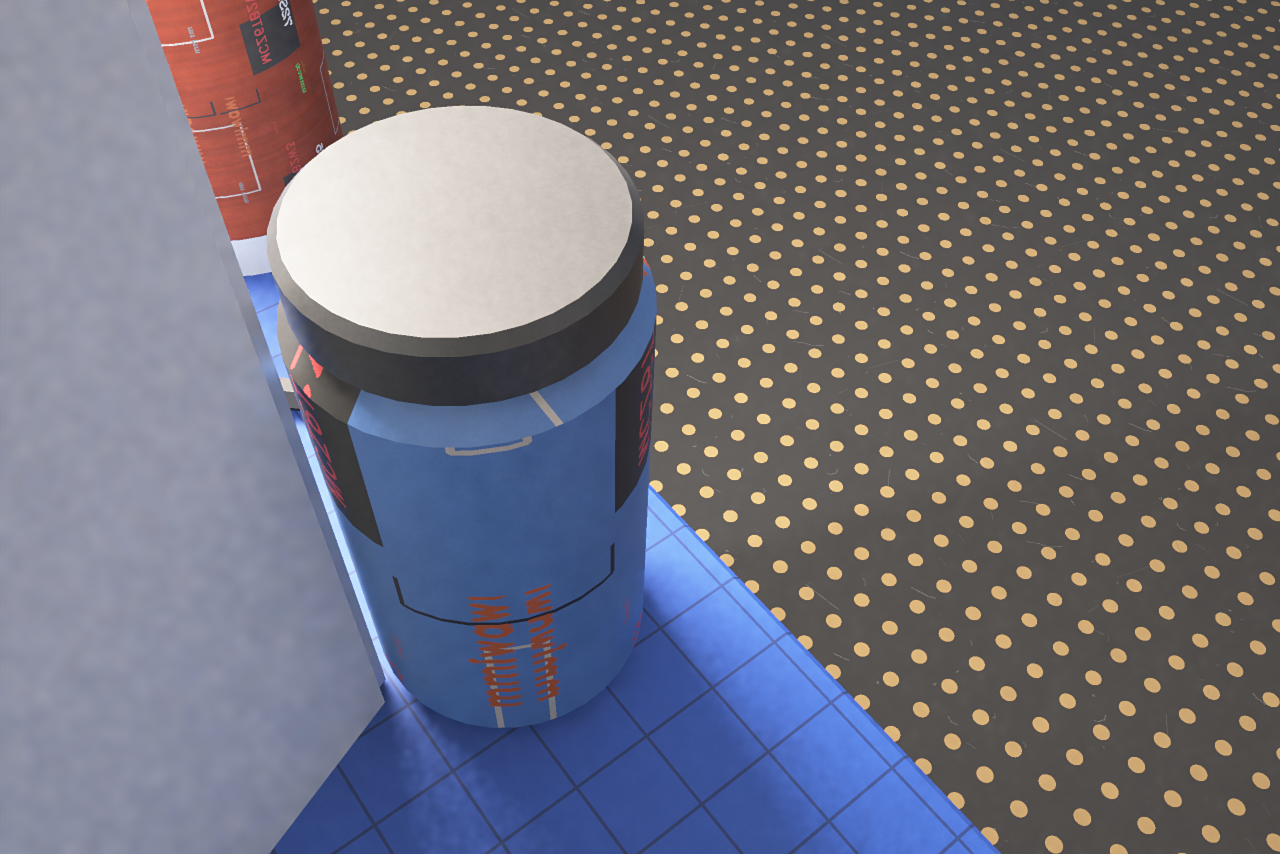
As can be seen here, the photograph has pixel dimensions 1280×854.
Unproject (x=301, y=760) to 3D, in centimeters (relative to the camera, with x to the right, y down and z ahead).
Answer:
(-7.3, 7.2, 23.6)

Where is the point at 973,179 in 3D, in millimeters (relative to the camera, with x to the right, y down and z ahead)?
(515, -382, 1694)

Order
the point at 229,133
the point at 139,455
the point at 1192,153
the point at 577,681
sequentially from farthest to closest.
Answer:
the point at 1192,153, the point at 229,133, the point at 577,681, the point at 139,455

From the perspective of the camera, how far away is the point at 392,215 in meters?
0.175

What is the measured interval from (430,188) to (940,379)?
132.3cm

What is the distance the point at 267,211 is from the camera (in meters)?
0.338

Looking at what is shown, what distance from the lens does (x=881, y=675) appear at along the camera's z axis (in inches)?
45.86

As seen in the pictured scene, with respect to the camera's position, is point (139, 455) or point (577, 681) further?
point (577, 681)

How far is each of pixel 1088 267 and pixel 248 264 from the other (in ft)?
4.774

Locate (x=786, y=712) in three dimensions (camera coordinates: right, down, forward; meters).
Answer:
(0.035, 0.069, 0.264)

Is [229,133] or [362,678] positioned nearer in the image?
[362,678]

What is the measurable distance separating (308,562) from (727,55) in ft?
5.992

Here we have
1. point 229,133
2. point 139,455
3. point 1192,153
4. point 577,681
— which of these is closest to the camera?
point 139,455

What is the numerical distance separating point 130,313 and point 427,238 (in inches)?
1.85

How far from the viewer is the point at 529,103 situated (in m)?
1.793

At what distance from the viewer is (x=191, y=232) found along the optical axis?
0.477 ft

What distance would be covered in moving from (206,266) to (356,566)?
0.299 ft

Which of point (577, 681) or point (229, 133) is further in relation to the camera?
point (229, 133)

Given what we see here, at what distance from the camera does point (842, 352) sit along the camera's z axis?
1.458 m

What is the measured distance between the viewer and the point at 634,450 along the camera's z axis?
0.661ft

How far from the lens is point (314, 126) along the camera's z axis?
0.335m

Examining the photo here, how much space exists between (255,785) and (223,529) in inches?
2.84

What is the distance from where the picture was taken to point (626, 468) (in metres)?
0.202
